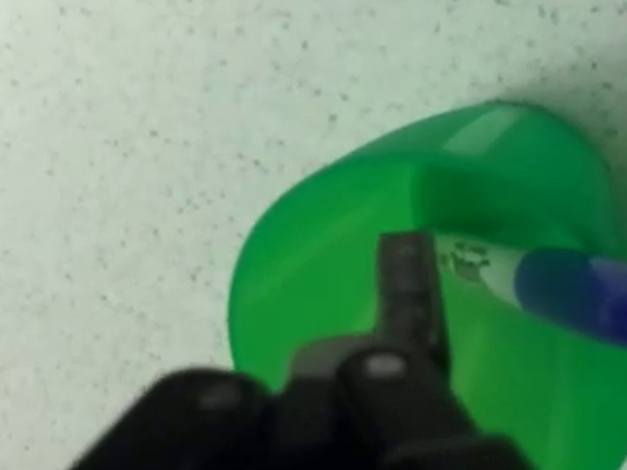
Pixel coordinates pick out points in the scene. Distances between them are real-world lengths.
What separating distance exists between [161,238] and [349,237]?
12.2 centimetres

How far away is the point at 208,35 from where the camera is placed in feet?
0.924

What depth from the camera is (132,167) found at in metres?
0.306

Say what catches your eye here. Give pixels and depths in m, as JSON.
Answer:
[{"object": "pen", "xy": [597, 297], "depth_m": 0.158}]

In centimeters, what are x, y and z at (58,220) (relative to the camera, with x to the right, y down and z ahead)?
(-7.3, -0.4, 32.2)

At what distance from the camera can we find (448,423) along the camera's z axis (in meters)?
0.115

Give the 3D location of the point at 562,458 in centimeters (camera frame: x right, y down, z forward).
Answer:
(4.5, 4.0, 20.3)

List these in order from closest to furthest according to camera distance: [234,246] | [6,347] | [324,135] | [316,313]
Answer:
[316,313]
[324,135]
[234,246]
[6,347]

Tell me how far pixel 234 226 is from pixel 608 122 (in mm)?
104

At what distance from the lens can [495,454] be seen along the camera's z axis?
10.3cm

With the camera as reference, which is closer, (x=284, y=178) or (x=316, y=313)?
(x=316, y=313)

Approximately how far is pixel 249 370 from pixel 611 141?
102 mm

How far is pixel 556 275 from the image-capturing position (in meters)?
0.173

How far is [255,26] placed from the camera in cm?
27.6

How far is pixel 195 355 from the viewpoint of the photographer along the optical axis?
0.324 meters

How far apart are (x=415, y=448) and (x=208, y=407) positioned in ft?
0.079

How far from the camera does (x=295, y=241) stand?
0.671 feet
